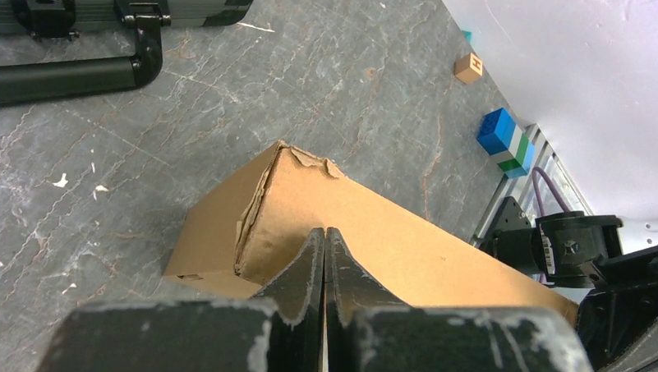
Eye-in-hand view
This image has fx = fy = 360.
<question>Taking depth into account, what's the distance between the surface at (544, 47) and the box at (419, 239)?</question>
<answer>Approx. 57.9 cm.</answer>
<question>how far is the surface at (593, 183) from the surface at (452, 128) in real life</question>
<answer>Approx. 38.4 cm.</answer>
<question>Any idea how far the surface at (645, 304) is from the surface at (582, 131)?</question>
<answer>Approx. 53.0 cm.</answer>
